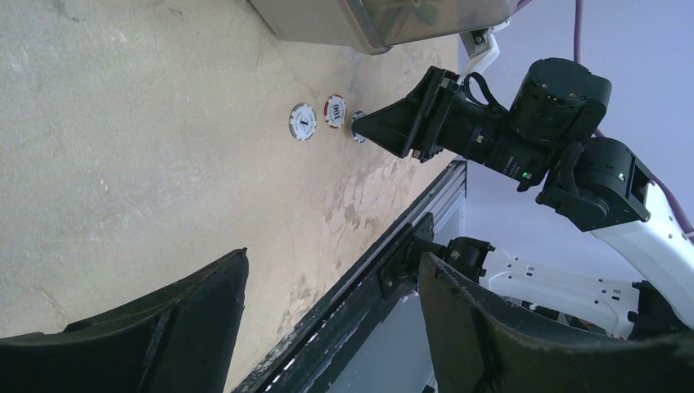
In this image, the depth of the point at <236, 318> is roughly 13.1 cm.
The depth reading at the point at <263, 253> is 37.7 cm.
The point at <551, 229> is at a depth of 78.9 cm.
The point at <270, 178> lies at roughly 36.4 cm from the camera.
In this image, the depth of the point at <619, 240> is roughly 34.7 cm.
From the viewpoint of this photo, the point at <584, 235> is 75.1 cm away.
